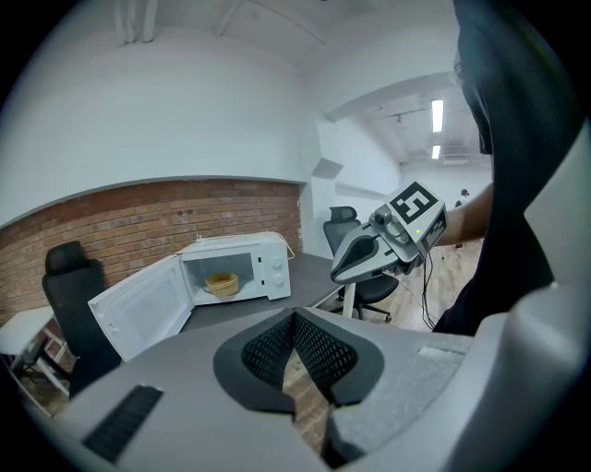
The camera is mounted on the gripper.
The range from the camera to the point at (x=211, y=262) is 28.2 in.
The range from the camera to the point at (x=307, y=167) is 52.1 in.
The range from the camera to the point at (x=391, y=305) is 52.4 in.
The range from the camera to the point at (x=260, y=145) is 40.6 in.
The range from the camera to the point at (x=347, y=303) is 34.4 in.
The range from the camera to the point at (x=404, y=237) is 6.6 in.
